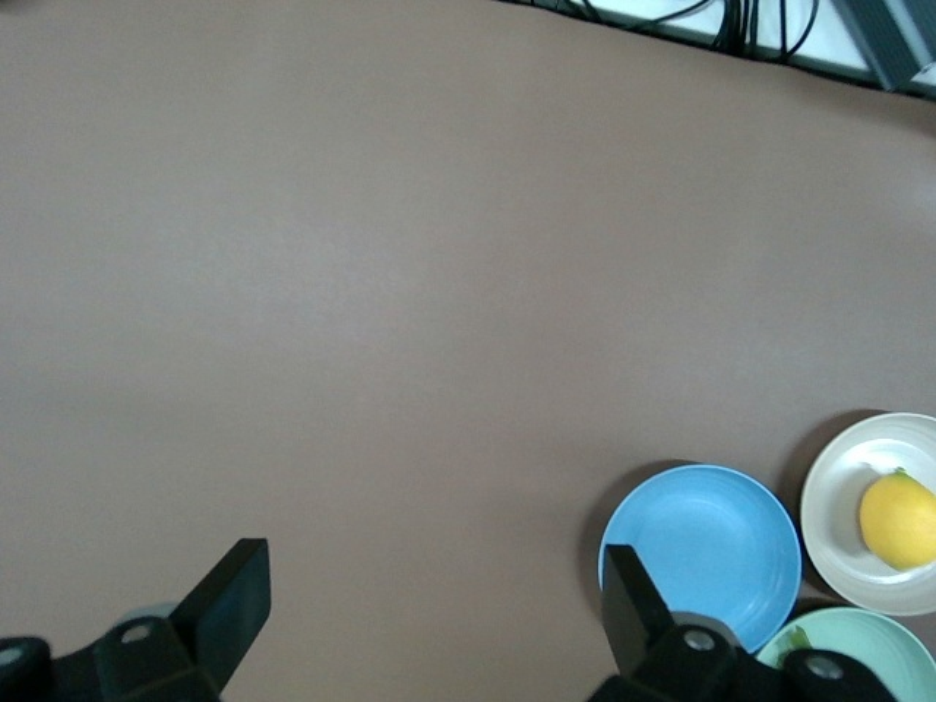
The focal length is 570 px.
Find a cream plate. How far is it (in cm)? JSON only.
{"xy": [837, 499], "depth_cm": 55.8}
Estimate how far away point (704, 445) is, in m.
0.565
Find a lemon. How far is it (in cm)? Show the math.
Pixel: (900, 518)
Endpoints: (896, 473), (896, 568)
Apparent span = 568 - 473 = 95 px
True span ≈ 8.8 cm
Depth = focal length · true span / apparent span = 570 · 8.8 / 95 = 52.8 cm
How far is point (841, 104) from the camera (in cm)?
56.2
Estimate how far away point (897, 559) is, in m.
0.523
